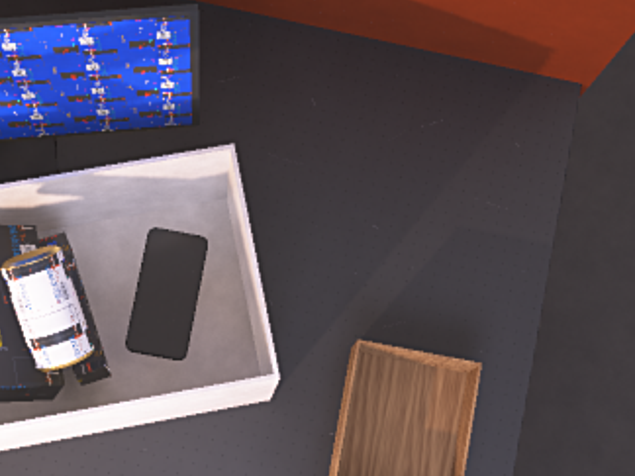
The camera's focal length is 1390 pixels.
Figure out the depth difference between the spot at [49, 167] and the closer spot at [69, 55]
=> In this image, the spot at [49, 167] is behind the spot at [69, 55] by roughly 0.34 meters.
Figure out the depth difference between the spot at [189, 418] and the closer spot at [24, 75]
=> In this image, the spot at [189, 418] is behind the spot at [24, 75] by roughly 0.26 meters.
Report the depth value at the spot at [394, 451].
=> Measured from the camera, the spot at [394, 451] is 1.67 meters away.
the depth at the spot at [244, 143]?
=> The distance between the lens and the spot at [244, 143] is 1.74 meters.
What is the depth value of the spot at [469, 431]?
=> Looking through the camera, the spot at [469, 431] is about 1.61 meters away.
How far is the spot at [189, 418] away from the spot at [469, 431]?
=> The Euclidean distance from the spot at [189, 418] to the spot at [469, 431] measures 0.33 meters.
how far away is the spot at [394, 451] from the spot at [69, 55]
=> The distance of the spot at [69, 55] from the spot at [394, 451] is about 0.63 meters.
